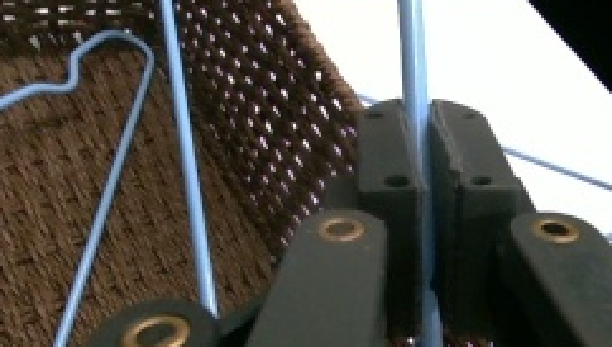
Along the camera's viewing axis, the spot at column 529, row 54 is 61.2 cm out.
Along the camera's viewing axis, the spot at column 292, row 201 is 28.1 cm out.
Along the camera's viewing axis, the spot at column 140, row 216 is 29.5 cm out.
